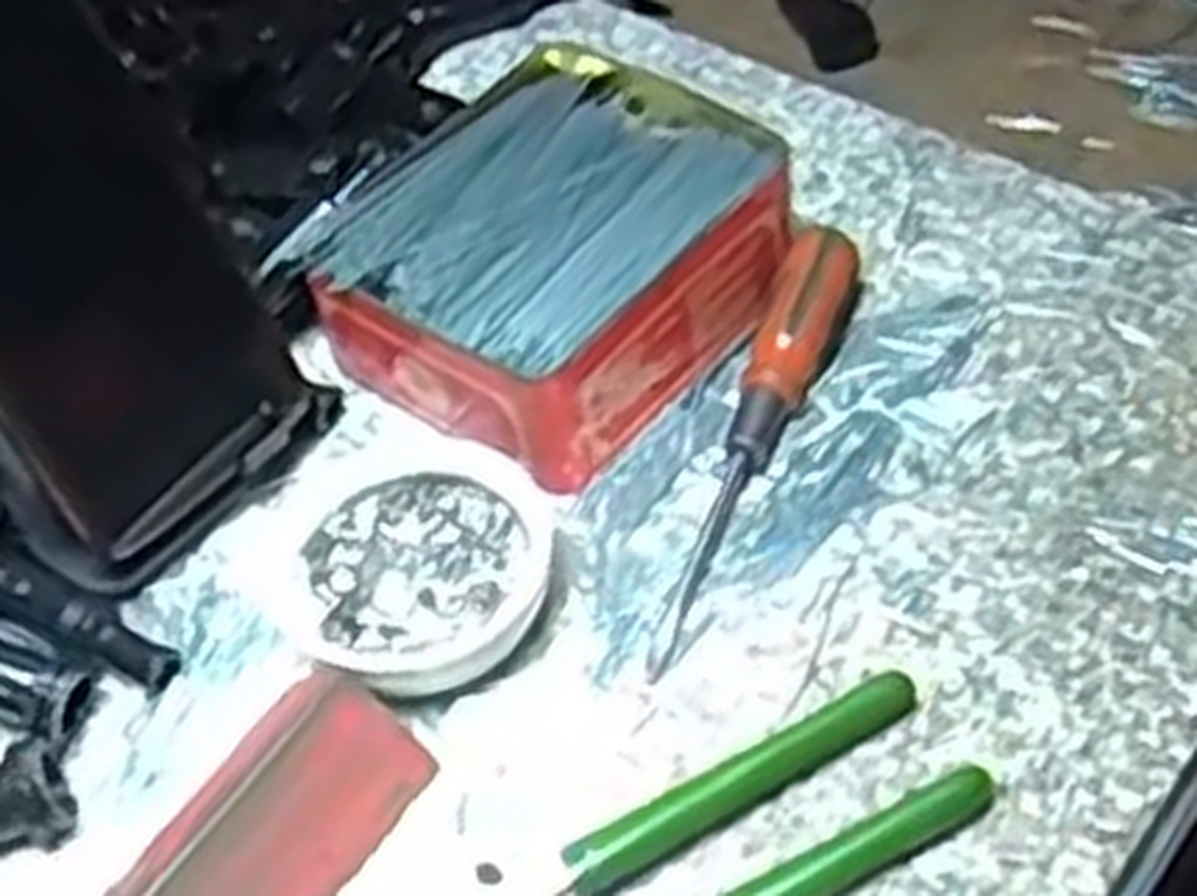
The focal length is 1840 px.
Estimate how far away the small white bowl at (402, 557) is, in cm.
49.4
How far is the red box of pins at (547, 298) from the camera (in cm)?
54.9
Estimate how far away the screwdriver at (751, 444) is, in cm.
51.6
